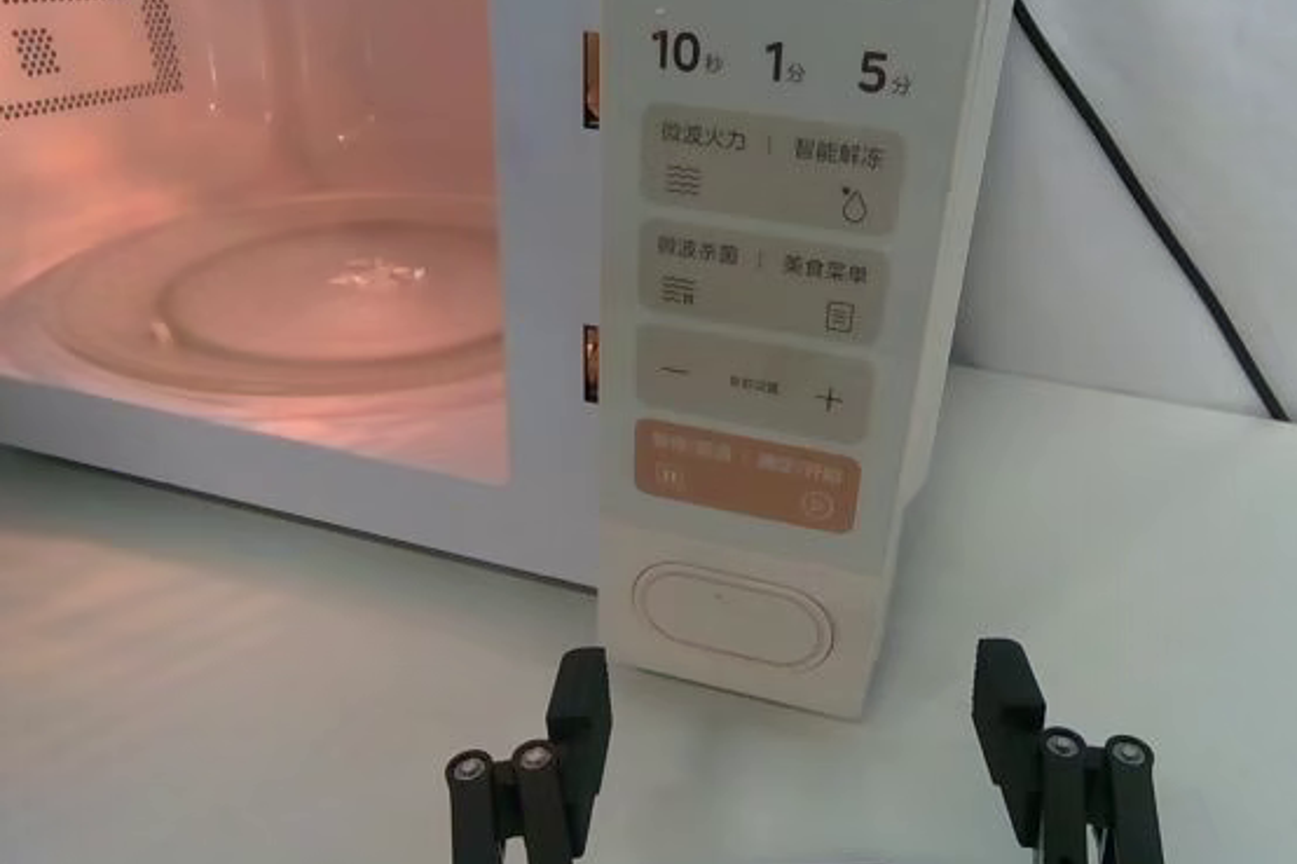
the button @ (715, 612) measured length	2.2 in
lens-to-button @ (715, 612) distance	9.9 in
